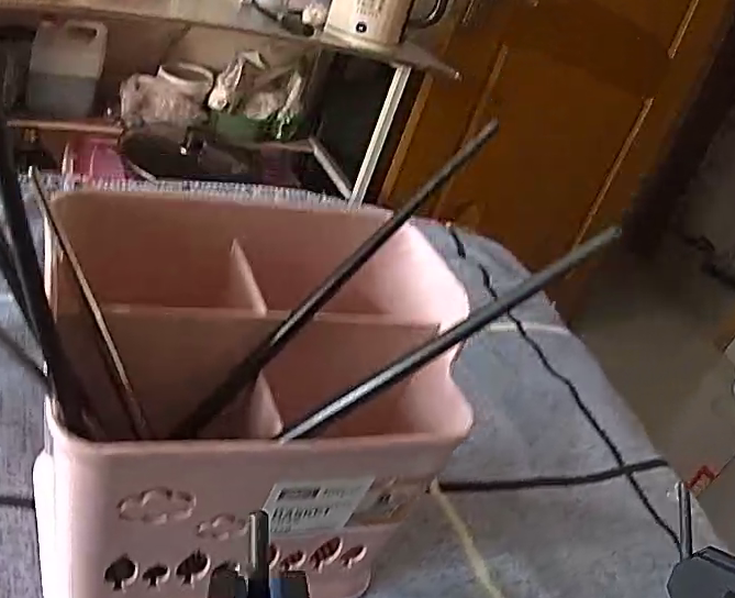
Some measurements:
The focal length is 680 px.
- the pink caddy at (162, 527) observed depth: 0.207 meters.
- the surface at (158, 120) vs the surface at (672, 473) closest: The surface at (672, 473).
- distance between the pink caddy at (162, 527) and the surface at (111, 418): 0.040 meters.
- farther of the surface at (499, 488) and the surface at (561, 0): The surface at (561, 0).
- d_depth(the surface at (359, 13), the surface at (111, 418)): 0.976 meters.
